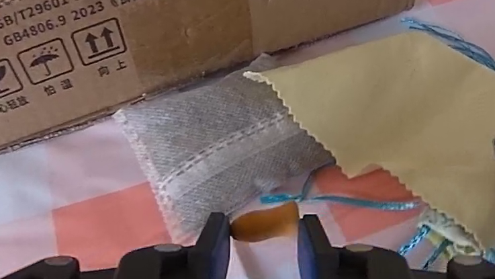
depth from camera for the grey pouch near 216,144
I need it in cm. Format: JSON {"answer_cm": 19.6}
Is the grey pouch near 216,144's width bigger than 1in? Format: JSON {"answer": true}
